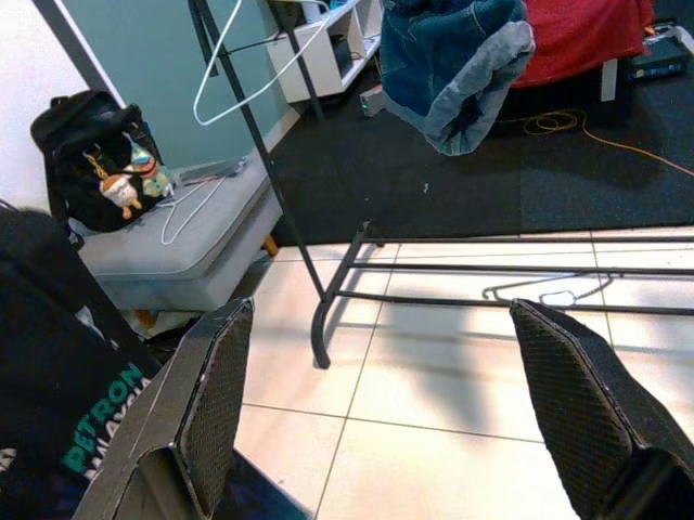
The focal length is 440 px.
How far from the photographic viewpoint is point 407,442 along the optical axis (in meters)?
0.855

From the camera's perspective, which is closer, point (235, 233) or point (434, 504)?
point (434, 504)

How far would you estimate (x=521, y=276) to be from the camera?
109.6 centimetres

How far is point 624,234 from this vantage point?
1.122 m

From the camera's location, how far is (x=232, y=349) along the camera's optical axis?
9.2 cm

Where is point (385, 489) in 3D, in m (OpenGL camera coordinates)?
(0.076, -0.447, -0.804)

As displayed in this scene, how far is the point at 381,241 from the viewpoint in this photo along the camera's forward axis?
52.46 inches

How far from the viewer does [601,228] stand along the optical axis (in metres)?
1.159

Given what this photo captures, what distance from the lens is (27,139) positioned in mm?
1176

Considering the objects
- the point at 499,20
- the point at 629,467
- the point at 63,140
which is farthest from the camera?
the point at 63,140

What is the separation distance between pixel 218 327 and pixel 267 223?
1.262 meters

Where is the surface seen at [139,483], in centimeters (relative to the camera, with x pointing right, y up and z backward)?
(-2.9, -3.4, -6.2)

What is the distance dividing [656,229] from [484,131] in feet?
2.712

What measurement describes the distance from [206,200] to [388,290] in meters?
0.546

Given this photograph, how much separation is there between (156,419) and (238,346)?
0.027 metres

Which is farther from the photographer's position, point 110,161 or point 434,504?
point 110,161

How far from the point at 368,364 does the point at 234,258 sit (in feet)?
1.493

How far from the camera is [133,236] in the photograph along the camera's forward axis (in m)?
1.110

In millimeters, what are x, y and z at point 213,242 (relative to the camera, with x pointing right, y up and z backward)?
(-321, 17, -1069)

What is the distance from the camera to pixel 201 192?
1.221 meters

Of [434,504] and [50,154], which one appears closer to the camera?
[434,504]

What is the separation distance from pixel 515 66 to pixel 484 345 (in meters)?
0.653

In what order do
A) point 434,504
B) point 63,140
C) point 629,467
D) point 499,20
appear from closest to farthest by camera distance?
point 629,467 → point 499,20 → point 434,504 → point 63,140
